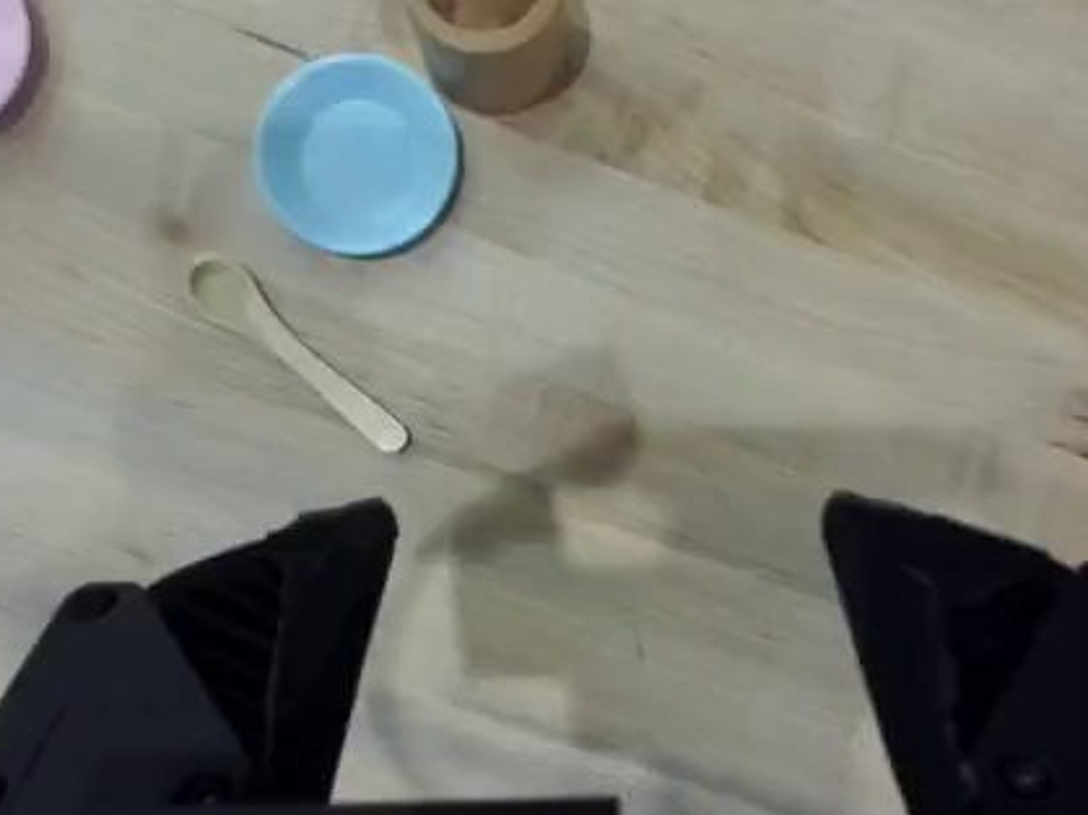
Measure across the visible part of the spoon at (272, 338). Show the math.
Actual size ≈ 11.0 cm
Opposite edges: (194, 260), (386, 452)
Size in the image = √((386 - 194)² + (452 - 260)²) = 272 px
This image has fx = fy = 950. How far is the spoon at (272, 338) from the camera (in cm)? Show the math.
Depth = focal length · actual size / size in the image = 950 · 11.0 / 272 = 38.4 cm
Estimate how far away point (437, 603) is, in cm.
38.4
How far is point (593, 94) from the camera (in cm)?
38.8
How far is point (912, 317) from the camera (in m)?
0.392
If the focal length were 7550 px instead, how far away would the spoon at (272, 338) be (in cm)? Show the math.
Depth = focal length · actual size / size in the image = 7550 · 11.0 / 272 = 305.3 cm
